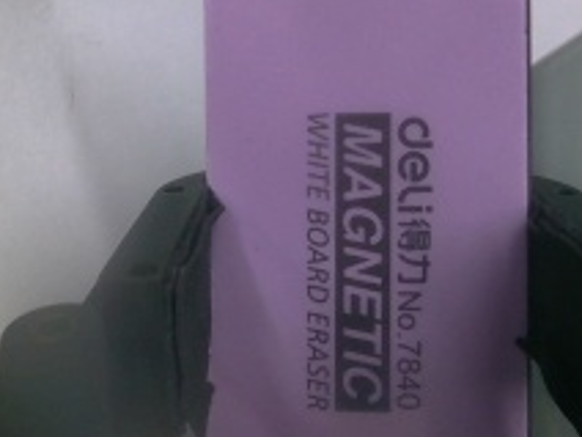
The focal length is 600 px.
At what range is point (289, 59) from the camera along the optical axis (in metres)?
0.082

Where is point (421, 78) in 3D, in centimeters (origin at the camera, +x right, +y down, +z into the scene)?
(1.8, -1.9, 8.0)

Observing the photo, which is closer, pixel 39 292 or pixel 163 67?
pixel 39 292

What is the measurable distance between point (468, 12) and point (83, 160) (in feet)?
0.345

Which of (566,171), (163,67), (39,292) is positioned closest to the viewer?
(566,171)

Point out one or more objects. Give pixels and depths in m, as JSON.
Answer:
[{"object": "purple magnetic whiteboard eraser", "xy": [366, 182], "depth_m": 0.081}]

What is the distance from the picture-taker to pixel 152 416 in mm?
72

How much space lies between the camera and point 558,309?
0.244ft

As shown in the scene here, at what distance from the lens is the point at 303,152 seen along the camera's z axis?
0.270 ft

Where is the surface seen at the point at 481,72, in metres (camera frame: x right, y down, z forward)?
(0.026, -0.020, 0.079)

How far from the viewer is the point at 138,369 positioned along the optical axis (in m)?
0.070

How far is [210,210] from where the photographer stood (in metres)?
0.085

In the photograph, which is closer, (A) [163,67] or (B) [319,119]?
(B) [319,119]

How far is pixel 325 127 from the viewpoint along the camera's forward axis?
0.082 meters

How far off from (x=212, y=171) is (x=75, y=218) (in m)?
0.073

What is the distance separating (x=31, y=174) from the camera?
0.477ft

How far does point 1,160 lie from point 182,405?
98 mm

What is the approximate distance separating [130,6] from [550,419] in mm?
149
